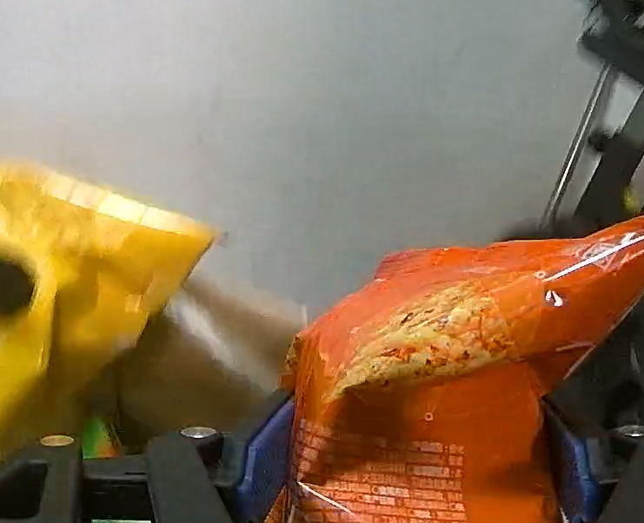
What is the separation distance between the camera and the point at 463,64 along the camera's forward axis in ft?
4.04

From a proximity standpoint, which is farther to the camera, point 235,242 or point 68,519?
point 235,242

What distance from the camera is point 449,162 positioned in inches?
51.48

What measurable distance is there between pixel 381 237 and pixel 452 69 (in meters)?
0.37

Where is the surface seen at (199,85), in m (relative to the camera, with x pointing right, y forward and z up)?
(-0.220, 1.099, 0.305)

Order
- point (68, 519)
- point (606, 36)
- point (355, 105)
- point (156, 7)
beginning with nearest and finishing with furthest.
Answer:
1. point (68, 519)
2. point (606, 36)
3. point (156, 7)
4. point (355, 105)

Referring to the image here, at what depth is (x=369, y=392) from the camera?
3.88 inches

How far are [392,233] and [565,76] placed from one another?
1.692ft

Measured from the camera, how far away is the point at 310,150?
120.9cm

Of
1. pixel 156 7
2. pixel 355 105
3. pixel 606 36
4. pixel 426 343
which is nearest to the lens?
pixel 426 343

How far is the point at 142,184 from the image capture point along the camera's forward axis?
1138 mm

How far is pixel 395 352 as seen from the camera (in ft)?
0.32

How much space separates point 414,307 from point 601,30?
0.86m

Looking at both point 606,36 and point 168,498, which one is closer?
point 168,498

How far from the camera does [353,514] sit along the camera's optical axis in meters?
0.10

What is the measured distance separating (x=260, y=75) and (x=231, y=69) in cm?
5.3

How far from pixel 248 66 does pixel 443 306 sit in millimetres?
1079

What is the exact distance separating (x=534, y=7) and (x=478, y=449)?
1.32 metres

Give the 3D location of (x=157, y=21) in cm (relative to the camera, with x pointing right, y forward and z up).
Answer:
(-28.9, 103.1, 40.3)

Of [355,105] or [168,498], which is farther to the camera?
[355,105]

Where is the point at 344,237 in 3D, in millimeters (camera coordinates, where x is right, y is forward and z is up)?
(45, 1305, 48)

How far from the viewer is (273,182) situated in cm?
121.3

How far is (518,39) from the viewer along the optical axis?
4.081 ft
